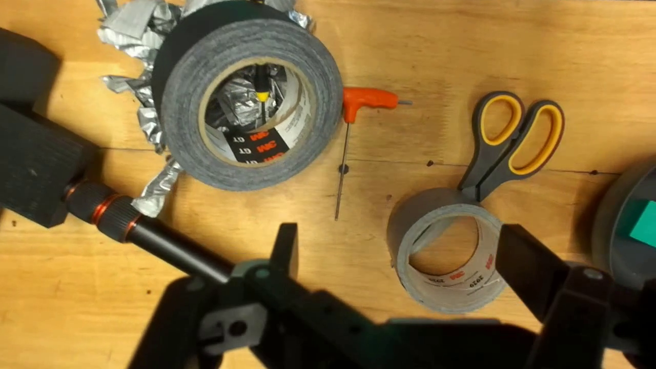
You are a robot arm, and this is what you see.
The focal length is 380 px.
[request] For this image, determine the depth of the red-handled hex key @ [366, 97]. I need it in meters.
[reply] Approximately 0.318 meters
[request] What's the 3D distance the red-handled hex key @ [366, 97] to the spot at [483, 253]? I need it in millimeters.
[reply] Approximately 172 millimeters
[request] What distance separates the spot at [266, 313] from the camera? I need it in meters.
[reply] Approximately 0.108 meters
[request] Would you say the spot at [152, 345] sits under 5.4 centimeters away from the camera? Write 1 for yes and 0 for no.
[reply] 0
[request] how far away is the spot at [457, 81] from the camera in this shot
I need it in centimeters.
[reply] Approximately 32.6 centimeters
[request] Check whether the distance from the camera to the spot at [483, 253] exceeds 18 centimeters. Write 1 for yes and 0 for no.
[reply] 1
